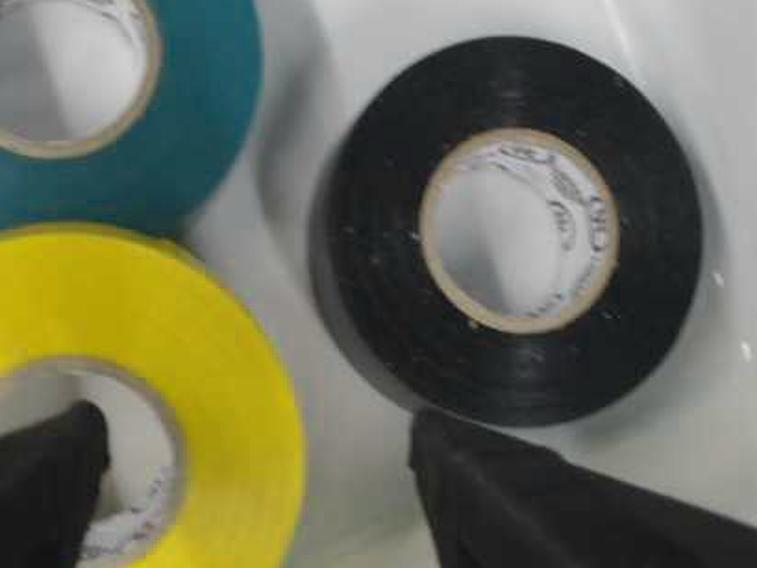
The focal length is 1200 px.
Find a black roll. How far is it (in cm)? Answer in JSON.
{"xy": [526, 108], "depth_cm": 21.7}
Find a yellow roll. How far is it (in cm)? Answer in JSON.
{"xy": [123, 302], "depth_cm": 18.9}
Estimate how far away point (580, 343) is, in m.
0.216
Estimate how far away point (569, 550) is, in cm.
10.2
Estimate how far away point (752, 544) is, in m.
0.098
